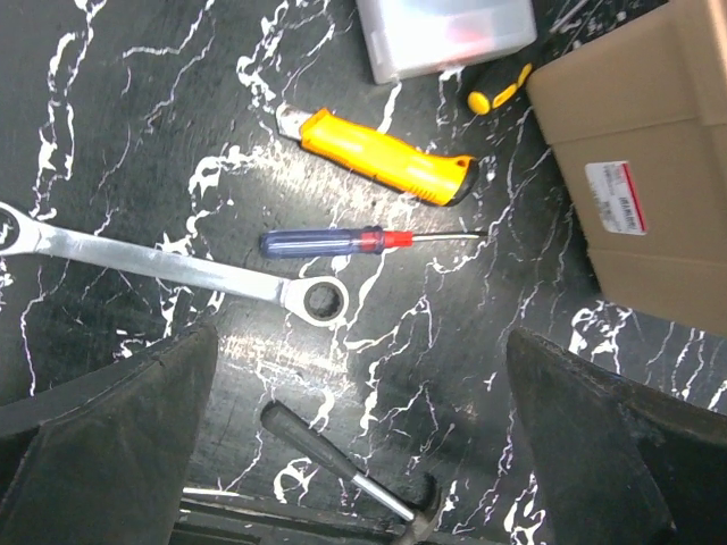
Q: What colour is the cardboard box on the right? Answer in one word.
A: Brown
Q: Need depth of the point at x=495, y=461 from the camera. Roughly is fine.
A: around 16 inches
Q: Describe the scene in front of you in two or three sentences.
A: Several hand tools, including a ratcheting wrench, a utility knife, a small screwdriver and a hammer, are spread out on a dark surface with white marble-like veins. A cardboard box with a label sits on the right, and a translucent plastic container is at the top. Two dark gripper fingers reach in from the lower left and right.
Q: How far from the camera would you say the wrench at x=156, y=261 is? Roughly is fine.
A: around 12 inches
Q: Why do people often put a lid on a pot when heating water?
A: A lid traps heat and steam, so the water boils faster and uses less energy.
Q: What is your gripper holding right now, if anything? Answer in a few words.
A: Nothing, it's empty.
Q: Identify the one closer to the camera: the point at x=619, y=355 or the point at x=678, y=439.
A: the point at x=678, y=439
